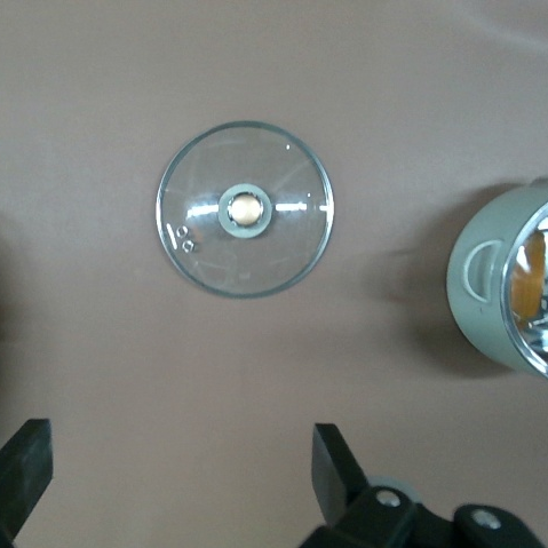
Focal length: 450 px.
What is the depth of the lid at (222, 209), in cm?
61.9
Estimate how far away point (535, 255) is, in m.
0.56
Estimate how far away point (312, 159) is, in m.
0.60
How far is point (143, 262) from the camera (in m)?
0.62
